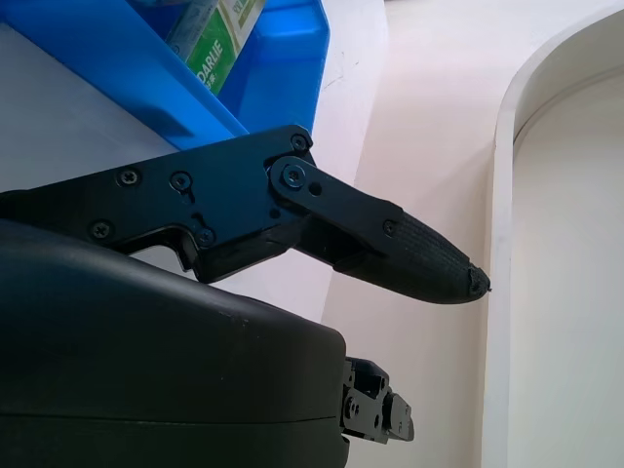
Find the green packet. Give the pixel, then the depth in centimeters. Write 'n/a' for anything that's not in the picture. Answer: <211, 34>, 23.2 cm
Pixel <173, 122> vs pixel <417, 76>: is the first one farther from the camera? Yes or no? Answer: no
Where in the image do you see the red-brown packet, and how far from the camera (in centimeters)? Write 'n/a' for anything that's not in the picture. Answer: n/a
